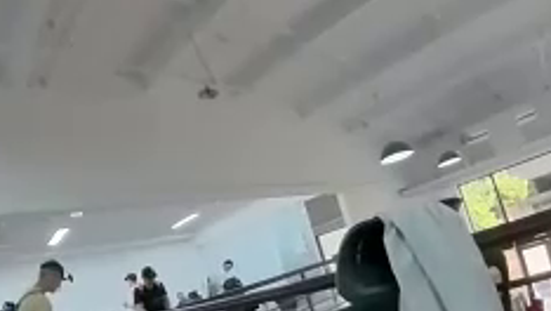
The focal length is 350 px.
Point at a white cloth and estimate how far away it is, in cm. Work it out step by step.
Pixel: (446, 307)
Endpoints: (400, 306), (492, 287)
Size in the image = sqrt((492 - 400)**2 + (306 - 287)**2) = 94 px
Physical size ~ 17.6 cm
Depth = focal length * physical size / size in the image = 350 * 17.6 / 94 = 65.5 cm
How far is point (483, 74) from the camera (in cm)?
570.1
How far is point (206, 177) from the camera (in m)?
4.989
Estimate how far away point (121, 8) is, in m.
2.948
